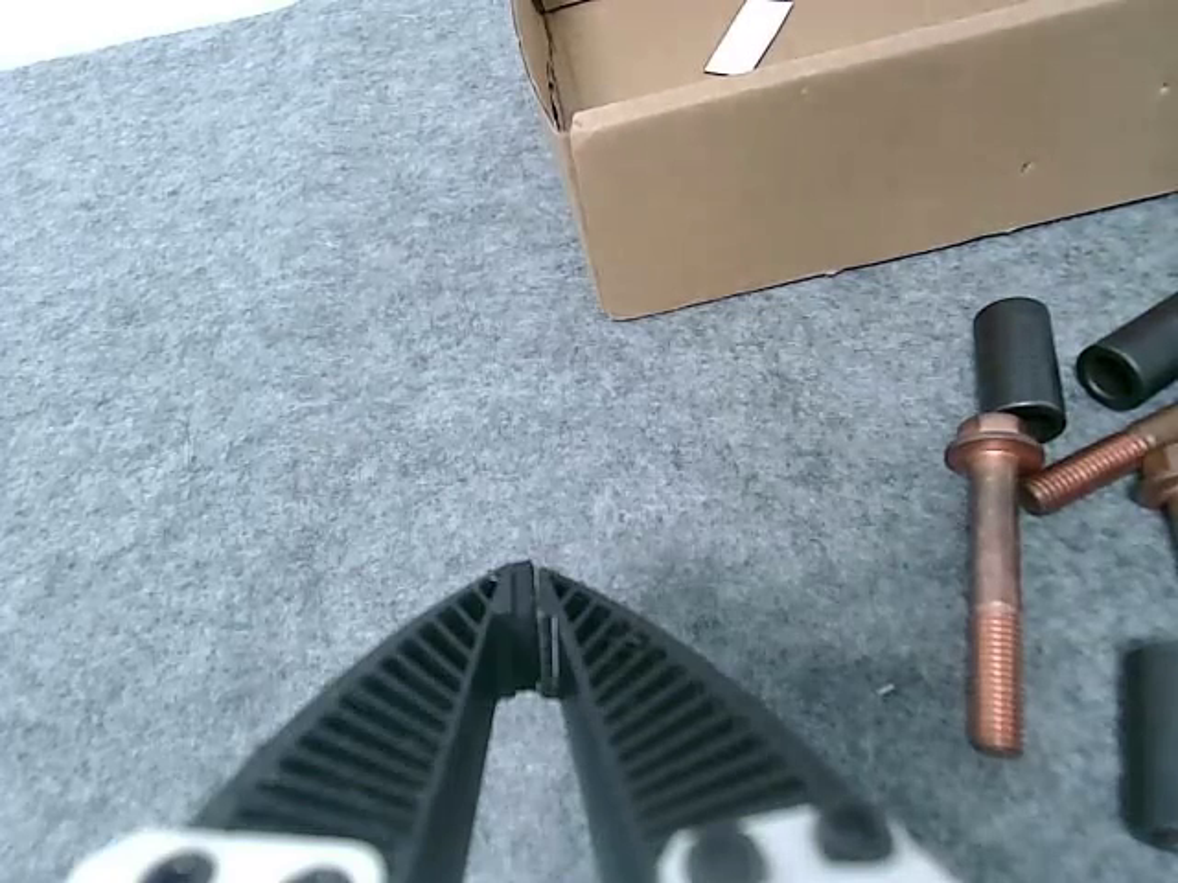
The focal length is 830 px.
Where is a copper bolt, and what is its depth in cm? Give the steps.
Location: (991, 449)
Edges: (994, 414), (994, 753)
Size in pixels = 753 − 414 = 339 px
True size ≈ 7.3 cm
Distance = focal length × true size / size in pixels = 830 × 7.3 / 339 = 17.9 cm
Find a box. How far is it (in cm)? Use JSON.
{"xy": [897, 127], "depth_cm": 20.1}
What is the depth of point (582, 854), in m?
0.17
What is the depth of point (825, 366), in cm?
22.4
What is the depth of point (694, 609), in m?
0.19
